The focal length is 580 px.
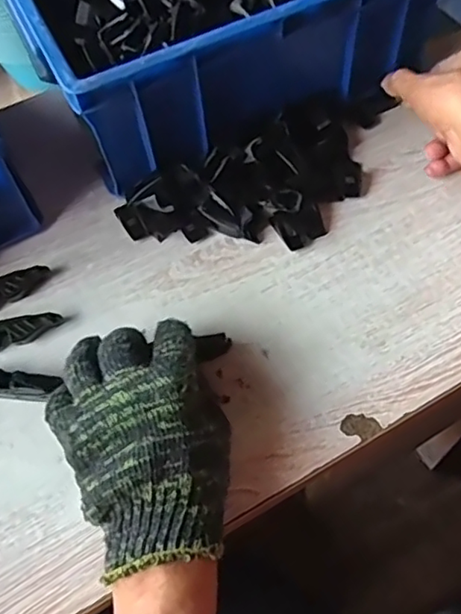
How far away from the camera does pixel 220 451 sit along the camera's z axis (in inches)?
14.36

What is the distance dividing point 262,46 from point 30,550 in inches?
15.77

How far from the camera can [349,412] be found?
0.408 m

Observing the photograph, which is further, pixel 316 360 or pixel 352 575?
pixel 352 575

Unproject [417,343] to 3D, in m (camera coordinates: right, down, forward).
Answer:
(0.141, 0.028, 0.430)

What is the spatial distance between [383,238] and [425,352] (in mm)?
108

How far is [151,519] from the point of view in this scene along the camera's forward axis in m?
0.335

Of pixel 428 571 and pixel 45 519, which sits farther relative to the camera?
pixel 428 571

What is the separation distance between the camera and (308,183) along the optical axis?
49.2 cm

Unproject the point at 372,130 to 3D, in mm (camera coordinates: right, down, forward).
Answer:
(134, -165, 537)

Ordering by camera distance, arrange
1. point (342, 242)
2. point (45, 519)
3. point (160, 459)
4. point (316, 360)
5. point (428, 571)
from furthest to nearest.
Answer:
point (428, 571) → point (342, 242) → point (316, 360) → point (45, 519) → point (160, 459)

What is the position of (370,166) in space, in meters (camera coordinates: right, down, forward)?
(0.127, -0.126, 0.517)

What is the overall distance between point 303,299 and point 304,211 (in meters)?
0.079

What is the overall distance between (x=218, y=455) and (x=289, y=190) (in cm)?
23.1

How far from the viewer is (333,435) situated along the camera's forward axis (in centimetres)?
40.1

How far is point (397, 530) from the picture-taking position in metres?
1.092

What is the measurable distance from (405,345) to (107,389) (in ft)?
0.724

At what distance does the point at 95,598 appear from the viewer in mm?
361

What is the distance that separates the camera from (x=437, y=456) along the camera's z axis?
1048 millimetres

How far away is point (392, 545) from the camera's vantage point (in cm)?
108.0

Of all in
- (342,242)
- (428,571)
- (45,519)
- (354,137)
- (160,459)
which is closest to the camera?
(160,459)

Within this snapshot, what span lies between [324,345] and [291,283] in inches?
2.40

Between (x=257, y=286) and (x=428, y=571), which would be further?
(x=428, y=571)
